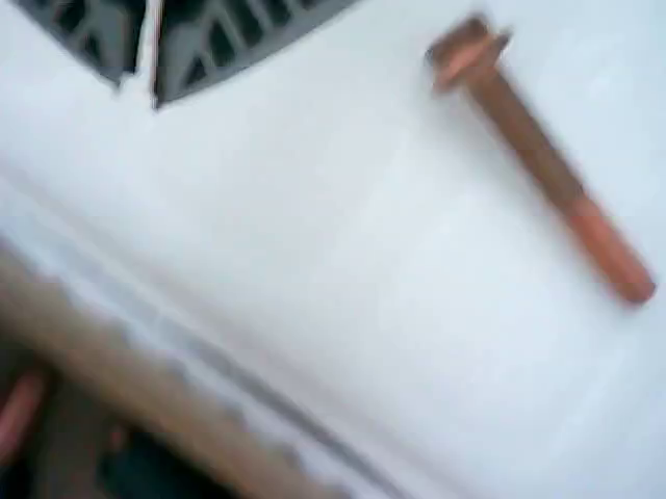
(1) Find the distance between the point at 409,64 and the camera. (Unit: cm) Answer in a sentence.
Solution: The point at 409,64 appears at a camera distance of 26.9 cm.
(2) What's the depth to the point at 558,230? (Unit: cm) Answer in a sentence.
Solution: The point at 558,230 is at a depth of 26.6 cm.
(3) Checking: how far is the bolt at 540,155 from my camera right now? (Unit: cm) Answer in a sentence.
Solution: As far as I can tell, the bolt at 540,155 is 25.8 cm from the camera.
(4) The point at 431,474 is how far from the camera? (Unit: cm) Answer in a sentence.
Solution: The point at 431,474 sits 24.9 cm from the camera.
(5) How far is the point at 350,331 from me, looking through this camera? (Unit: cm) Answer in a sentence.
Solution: The estimated depth of the point at 350,331 from the camera is 25.4 cm.
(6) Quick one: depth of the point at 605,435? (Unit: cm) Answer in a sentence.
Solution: Looking through the camera, the point at 605,435 is about 25.6 cm away.
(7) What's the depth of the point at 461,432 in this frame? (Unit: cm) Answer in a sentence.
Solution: The scene depth at the point at 461,432 is 25.2 cm.
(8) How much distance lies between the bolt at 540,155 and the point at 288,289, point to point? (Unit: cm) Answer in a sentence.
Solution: A straight line from the bolt at 540,155 to the point at 288,289 would be 15.5 cm long.
